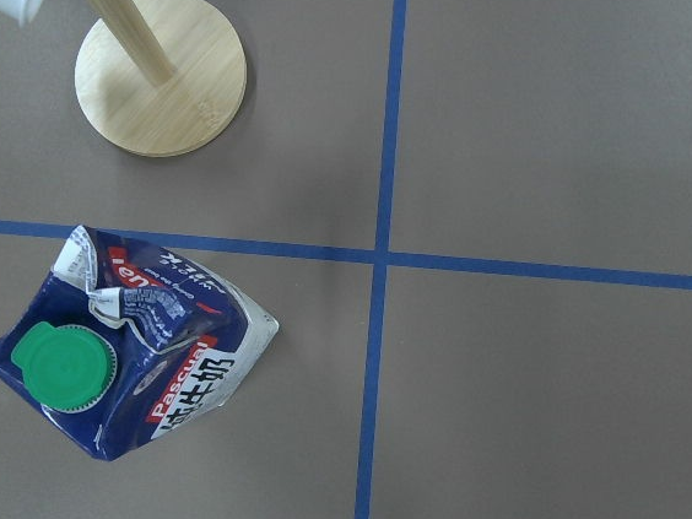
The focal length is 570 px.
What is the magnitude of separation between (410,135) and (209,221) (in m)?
0.16

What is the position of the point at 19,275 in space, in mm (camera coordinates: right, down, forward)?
(-238, 12, 411)

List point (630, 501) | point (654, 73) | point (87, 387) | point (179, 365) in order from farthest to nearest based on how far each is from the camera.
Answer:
point (654, 73) → point (630, 501) → point (179, 365) → point (87, 387)

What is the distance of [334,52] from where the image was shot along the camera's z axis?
1.426 ft

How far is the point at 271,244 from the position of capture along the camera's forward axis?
16.34 inches

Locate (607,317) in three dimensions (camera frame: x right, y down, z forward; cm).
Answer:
(18.7, 4.1, 40.9)

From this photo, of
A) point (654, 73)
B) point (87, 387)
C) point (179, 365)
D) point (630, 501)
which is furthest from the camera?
point (654, 73)

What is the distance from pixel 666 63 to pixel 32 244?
0.49m

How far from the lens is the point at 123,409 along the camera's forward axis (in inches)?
8.50

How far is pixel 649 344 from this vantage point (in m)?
0.41

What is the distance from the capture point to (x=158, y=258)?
0.899ft

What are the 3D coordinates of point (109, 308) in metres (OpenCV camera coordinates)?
(-0.090, 0.019, 0.216)

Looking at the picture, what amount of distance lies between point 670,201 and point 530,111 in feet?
0.40

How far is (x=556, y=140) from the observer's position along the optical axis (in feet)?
1.40

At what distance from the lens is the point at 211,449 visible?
396 millimetres

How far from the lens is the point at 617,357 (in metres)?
0.41

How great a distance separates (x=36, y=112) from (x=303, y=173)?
0.21m

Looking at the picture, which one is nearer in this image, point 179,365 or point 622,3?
point 179,365

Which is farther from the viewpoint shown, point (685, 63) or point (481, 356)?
point (685, 63)

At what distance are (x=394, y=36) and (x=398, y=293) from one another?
196 mm

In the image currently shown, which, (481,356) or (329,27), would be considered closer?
(481,356)

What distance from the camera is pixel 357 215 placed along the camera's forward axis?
0.42 meters

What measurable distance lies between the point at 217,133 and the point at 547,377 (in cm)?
29.4
